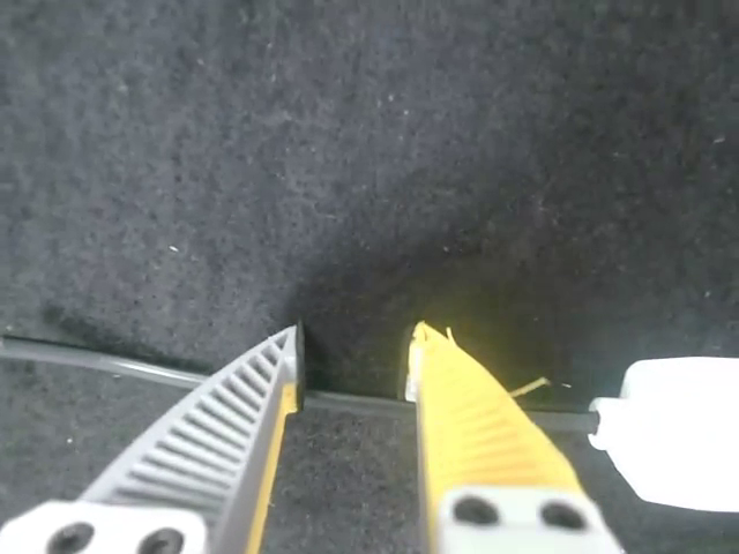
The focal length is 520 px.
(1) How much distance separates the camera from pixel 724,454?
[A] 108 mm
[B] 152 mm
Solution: A
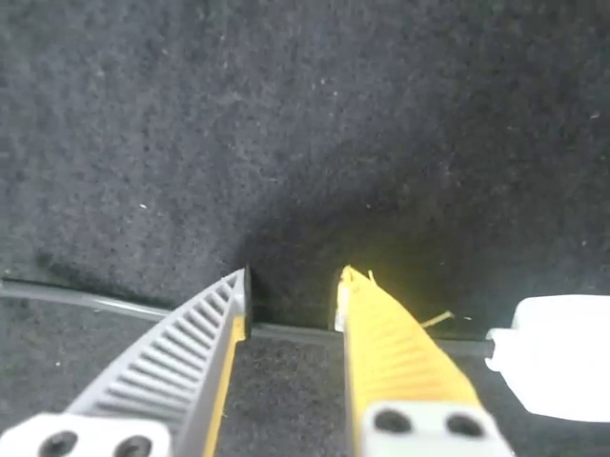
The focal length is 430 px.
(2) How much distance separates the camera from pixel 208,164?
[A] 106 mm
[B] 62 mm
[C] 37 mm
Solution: A
